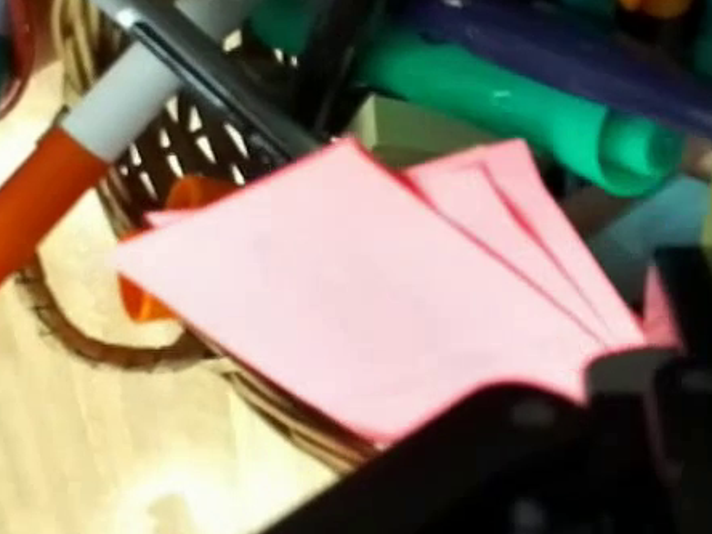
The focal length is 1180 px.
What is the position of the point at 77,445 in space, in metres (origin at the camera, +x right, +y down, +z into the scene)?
(-0.119, 0.077, 0.545)

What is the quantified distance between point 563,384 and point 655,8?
0.073 metres

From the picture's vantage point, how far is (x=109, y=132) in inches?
9.30

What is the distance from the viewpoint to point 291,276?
214 millimetres

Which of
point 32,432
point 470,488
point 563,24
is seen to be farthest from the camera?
point 32,432

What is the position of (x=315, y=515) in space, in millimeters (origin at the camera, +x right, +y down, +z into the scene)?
(-3, 22, 106)

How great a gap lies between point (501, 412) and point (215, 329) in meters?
0.128

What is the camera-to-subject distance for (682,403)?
0.119m

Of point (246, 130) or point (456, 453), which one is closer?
point (456, 453)

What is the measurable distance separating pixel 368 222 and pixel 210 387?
29.9 centimetres

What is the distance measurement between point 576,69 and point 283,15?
89mm

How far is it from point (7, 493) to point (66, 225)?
0.183 m

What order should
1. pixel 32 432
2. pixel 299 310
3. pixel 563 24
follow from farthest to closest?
1. pixel 32 432
2. pixel 299 310
3. pixel 563 24

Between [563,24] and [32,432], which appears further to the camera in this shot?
[32,432]

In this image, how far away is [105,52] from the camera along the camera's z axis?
239mm

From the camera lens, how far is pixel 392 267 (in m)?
0.199

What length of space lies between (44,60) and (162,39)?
0.333 feet

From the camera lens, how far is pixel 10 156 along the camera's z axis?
45.8 centimetres

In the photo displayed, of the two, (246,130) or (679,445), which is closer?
(679,445)

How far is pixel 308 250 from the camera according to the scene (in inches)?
8.12

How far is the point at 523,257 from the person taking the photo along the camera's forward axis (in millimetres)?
182

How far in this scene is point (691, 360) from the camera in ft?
0.420

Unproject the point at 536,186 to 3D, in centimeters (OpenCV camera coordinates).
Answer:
(2.6, -1.2, 16.9)
